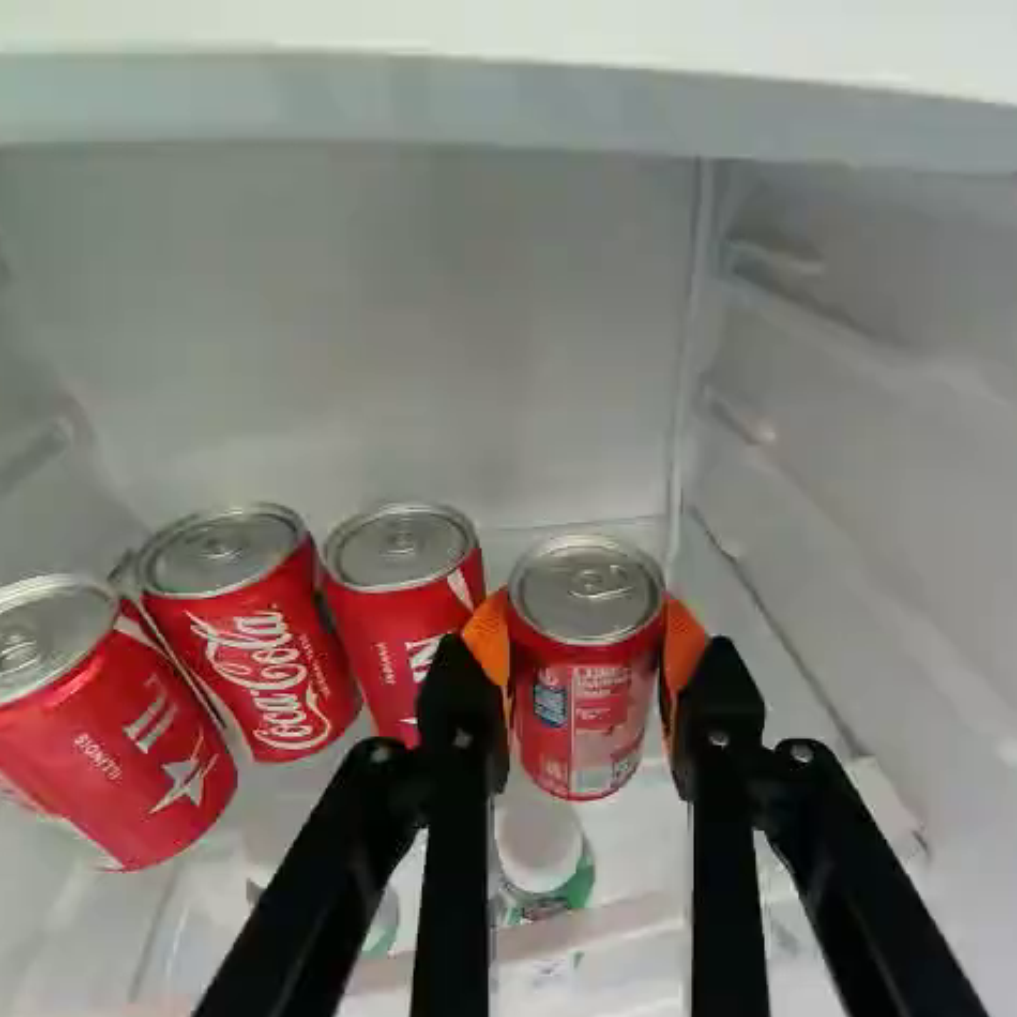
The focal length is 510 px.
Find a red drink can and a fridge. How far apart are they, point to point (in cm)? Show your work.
Red drink can: at (228, 577), depth ≈ 17.4 cm
Fridge: at (898, 373), depth ≈ 19.7 cm
Gap in the image plane ≈ 25.5 cm
Depth gap = 19.7 - 17.4 = 2.3 cm
Straight-line distance = √(gap in the image plane² + depth gap²) = √(25.5² + 2.3²) = 25.6 cm
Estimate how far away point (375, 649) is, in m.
0.180
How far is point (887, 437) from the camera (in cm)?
20.6
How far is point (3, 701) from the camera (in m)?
0.135
